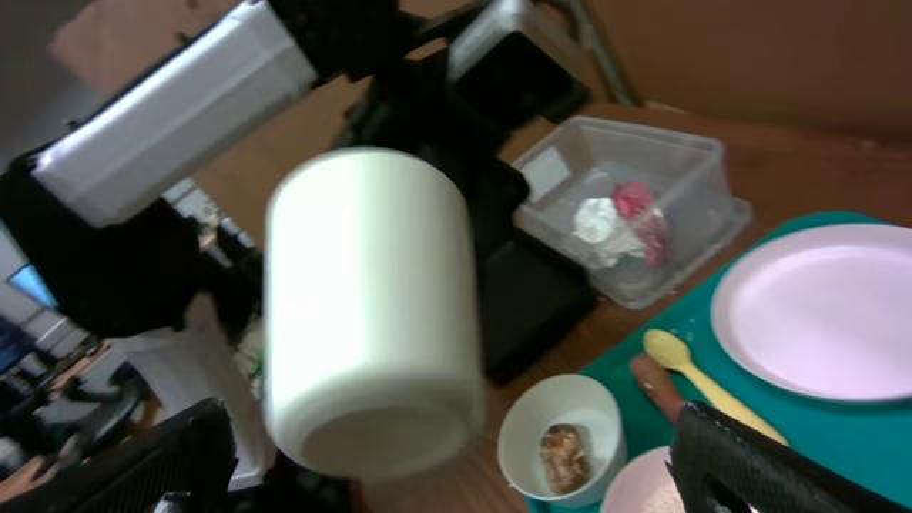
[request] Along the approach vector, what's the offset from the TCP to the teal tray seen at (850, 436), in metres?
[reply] About 0.175 metres, forward only.
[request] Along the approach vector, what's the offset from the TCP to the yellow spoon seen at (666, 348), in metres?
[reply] About 0.301 metres, forward only.
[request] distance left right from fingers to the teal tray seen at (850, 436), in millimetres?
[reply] About 285 millimetres to the right.
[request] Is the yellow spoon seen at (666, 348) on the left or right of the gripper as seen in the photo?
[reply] Right, I think.
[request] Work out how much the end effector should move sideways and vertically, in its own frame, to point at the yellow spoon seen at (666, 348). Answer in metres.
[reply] The gripper should go 0.208 metres to the right and 0.200 metres down.
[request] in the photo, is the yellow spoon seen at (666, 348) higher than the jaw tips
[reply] Yes.
